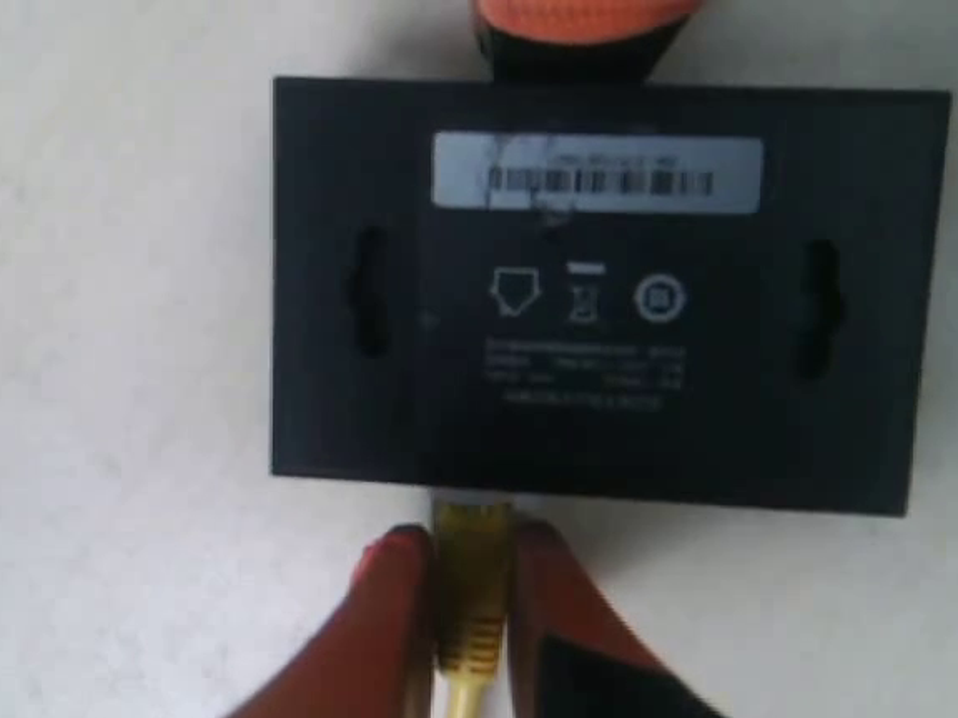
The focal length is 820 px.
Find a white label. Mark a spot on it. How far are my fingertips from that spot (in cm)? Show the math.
Where the fingertips would meet: at (475, 580), depth: about 12.0 cm
White label: at (484, 170), depth: about 10.5 cm
Forward = object depth - fingertip depth = 10.5 - 12.0 = -1.5 cm
Right of the fingertips: about 0.1 cm
Down from the fingertips: about -5.7 cm
Straight-line distance = sqrt(forward^2 + right^2 + down^2) = sqrt((-1.5)^2 + 0.1^2 + (-5.7)^2) = 5.9 cm
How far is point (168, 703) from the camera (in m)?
0.14
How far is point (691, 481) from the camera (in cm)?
10.7
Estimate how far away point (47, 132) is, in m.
0.13
